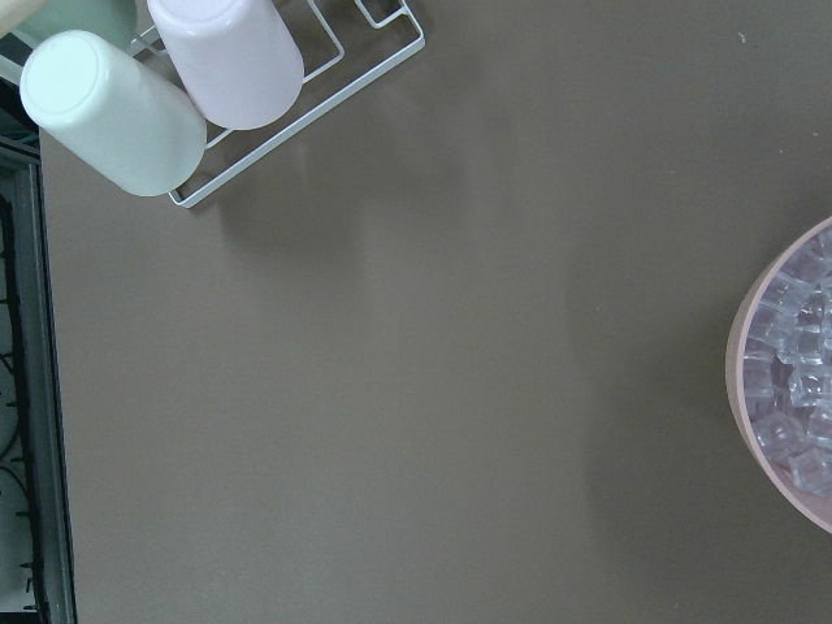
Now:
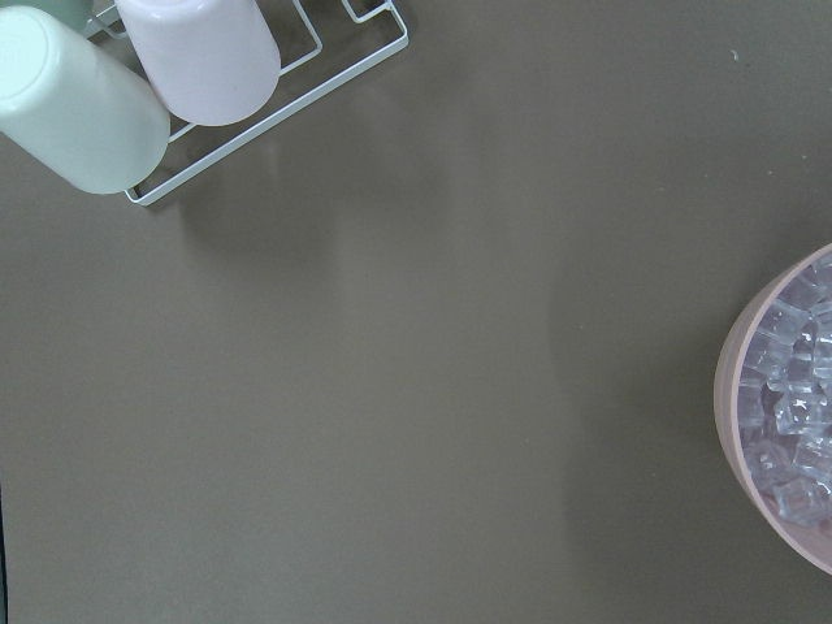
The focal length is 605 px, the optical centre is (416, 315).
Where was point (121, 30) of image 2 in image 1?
[162, 47]
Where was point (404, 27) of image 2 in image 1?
[420, 30]
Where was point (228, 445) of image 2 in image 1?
[267, 426]
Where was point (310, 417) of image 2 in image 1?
[341, 399]
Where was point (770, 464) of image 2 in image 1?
[782, 435]
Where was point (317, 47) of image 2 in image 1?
[340, 53]
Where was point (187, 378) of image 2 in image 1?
[229, 365]
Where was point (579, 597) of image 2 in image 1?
[601, 568]
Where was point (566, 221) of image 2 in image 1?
[580, 207]
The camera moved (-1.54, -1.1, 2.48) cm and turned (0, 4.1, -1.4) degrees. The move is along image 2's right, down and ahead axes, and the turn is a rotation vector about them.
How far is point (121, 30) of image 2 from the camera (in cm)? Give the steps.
Match in image 1: (162, 47)
Lens distortion: small
With the camera's turn undone = (162, 47) rotated by (0, -4.1, 1.4) degrees = (116, 31)
Parallax in x = 116 - 121 = -5 px, too small to triangulate
Depth by eye ≈ 43.3 cm
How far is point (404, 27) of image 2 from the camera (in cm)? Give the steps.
Match in image 1: (420, 30)
Lens distortion: small
With the camera's turn undone = (420, 30) rotated by (0, -4.1, 1.4) degrees = (384, 29)
Parallax in x = 384 - 404 = -20 px
Pixels from centre = 384 - 416 = -32 px
Depth = (focal length × move right - pixels from centre × move ahead) / parallax = (605 × (-1.54) - (-32) × 2.48) / (-20) = (-931.7 - (-79.36)) / (-20) = -852.34 / (-20) = 42.6 cm
